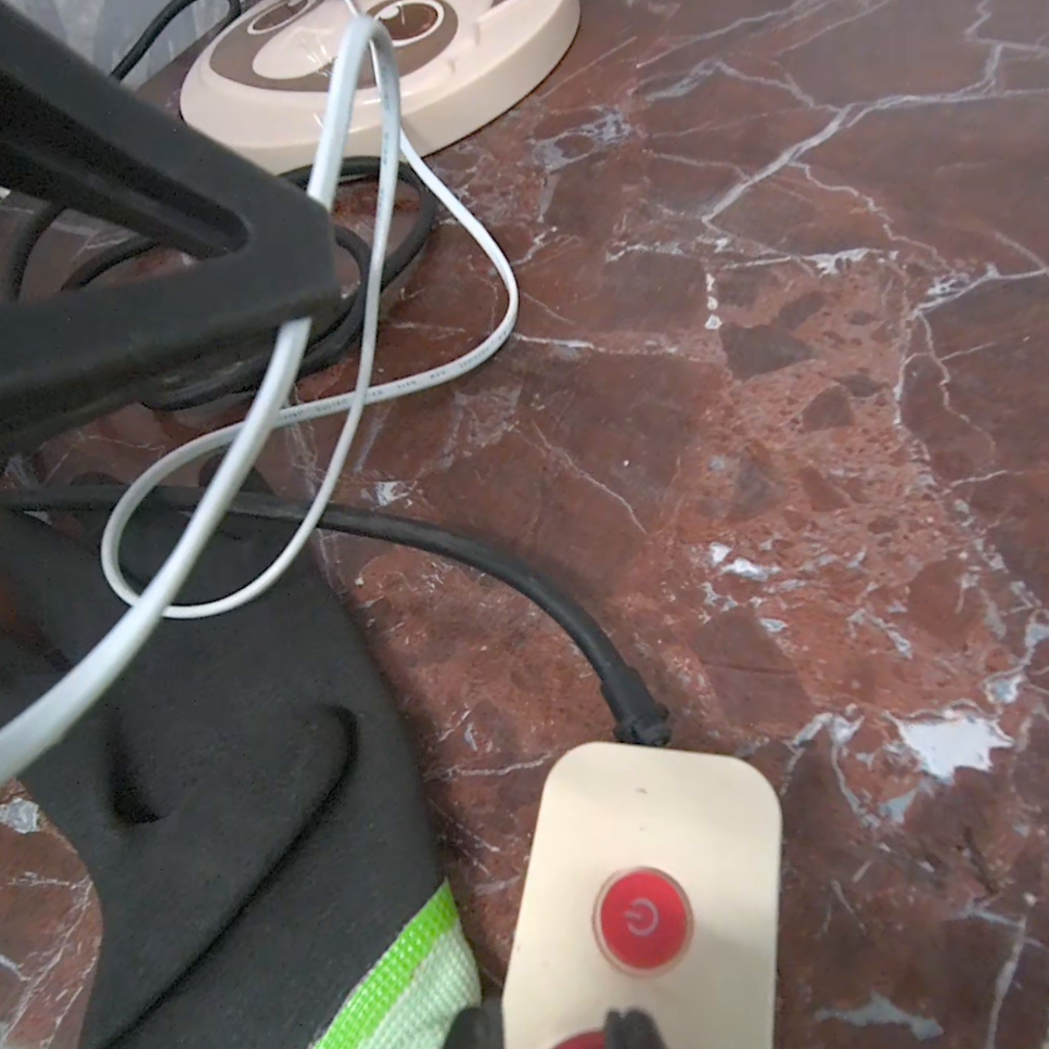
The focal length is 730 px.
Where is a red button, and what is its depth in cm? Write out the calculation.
Pixel: (640, 920)
Edge pixels: (600, 937), (687, 902)
Size in pixels = √((687 - 600)² + (937 - 902)²) = 94 px
Physical size ≈ 1.6 cm
Depth = focal length × physical size / size in pixels = 730 × 1.6 / 94 = 12.4 cm
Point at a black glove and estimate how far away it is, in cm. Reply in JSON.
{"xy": [228, 789], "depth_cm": 17.4}
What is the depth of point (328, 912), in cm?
15.8
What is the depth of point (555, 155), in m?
0.319
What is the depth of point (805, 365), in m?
0.227
